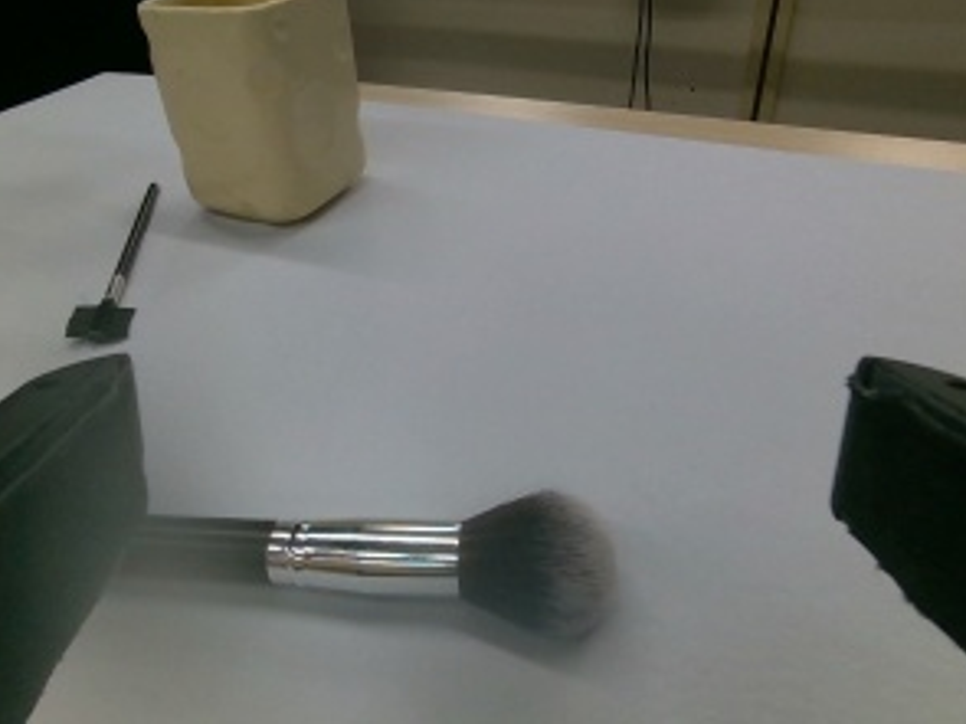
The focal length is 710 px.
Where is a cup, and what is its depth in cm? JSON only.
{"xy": [247, 31], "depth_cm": 30.9}
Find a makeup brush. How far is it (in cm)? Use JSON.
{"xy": [522, 558], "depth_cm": 16.9}
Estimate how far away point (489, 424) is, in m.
0.24
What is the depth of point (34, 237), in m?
0.39
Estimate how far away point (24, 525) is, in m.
0.07
